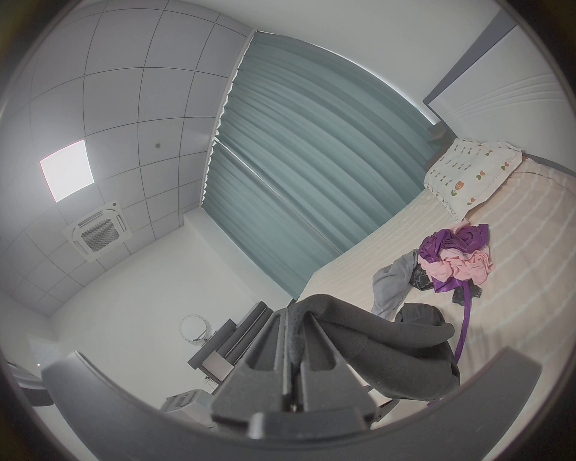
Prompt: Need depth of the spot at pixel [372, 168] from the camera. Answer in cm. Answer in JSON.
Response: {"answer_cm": 135.8}

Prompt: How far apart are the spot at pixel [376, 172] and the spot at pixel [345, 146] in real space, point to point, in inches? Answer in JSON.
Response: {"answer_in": 15.8}

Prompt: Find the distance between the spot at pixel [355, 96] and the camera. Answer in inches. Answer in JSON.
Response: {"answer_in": 43.2}

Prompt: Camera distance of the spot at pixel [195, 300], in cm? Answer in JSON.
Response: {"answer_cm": 246.0}

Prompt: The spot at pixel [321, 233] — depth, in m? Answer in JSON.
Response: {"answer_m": 2.019}

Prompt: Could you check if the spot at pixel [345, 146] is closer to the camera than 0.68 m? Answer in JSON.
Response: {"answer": false}

